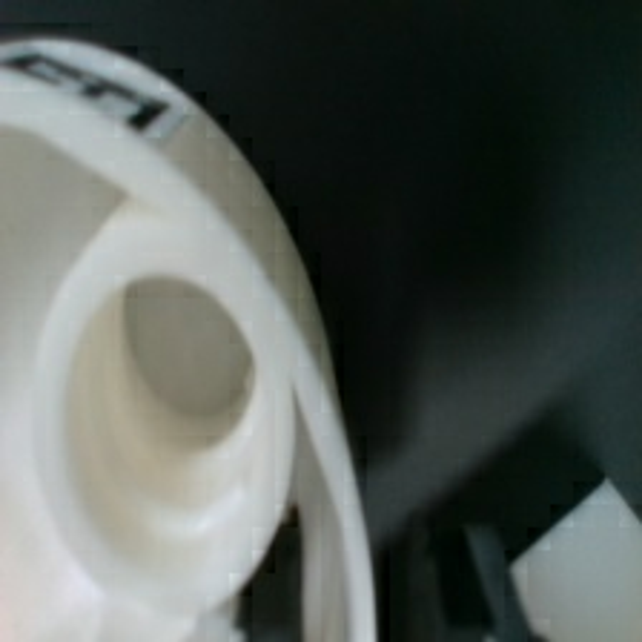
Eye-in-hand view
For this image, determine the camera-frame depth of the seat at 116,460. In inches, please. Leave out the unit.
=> 3.0
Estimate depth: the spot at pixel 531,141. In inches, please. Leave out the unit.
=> 3.5
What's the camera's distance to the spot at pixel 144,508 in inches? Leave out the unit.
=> 3.0
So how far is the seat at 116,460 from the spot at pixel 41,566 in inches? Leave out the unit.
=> 0.8
